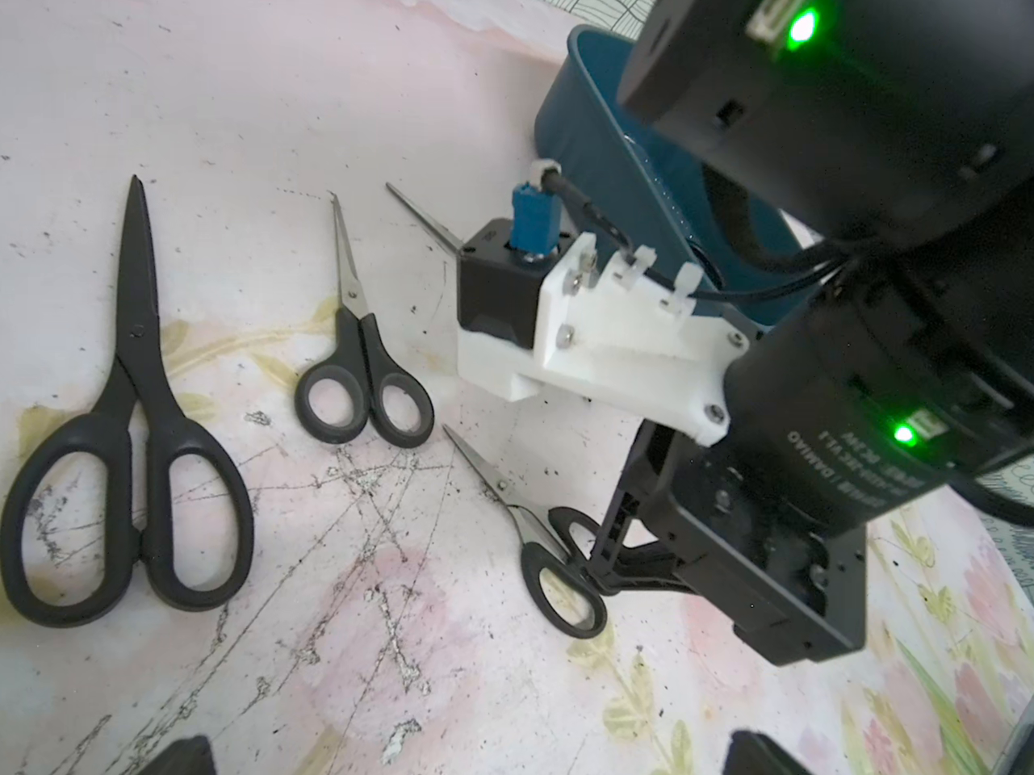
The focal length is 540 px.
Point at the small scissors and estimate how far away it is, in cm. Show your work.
Location: (546, 555)
Endpoints: (463, 440), (592, 636)
Size in the image = √((592 - 463)² + (636 - 440)²) = 235 px
Physical size ≈ 10.8 cm
Distance = focal length × physical size / size in the image = 540 × 10.8 / 235 = 24.8 cm
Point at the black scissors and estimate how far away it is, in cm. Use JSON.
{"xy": [94, 434], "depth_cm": 18.2}
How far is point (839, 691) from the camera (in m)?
0.34
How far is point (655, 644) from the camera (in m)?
0.28
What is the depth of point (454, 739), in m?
0.21
